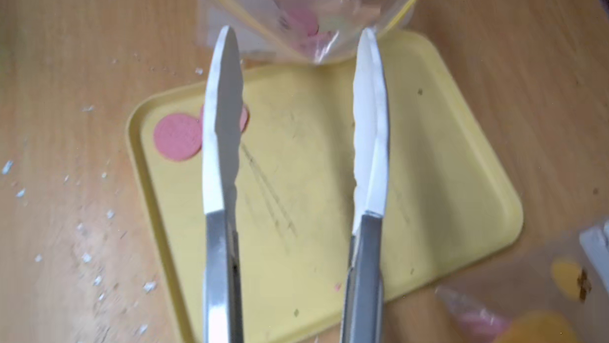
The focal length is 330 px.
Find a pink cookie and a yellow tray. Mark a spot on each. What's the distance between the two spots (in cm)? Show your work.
Pink cookie: at (179, 137), depth: about 29.0 cm
Yellow tray: at (455, 211), depth: about 30.0 cm
Gap in the image plane: about 25.4 cm
Depth gap = 30.0 - 29.0 = 1.0 cm
Straight-line distance = sqrt(gap in the image plane^2 + depth gap^2) = sqrt(25.4^2 + 1.0^2) = 25.4 cm
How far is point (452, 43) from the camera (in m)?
0.358
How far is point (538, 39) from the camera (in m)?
0.374
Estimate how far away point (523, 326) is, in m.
0.238
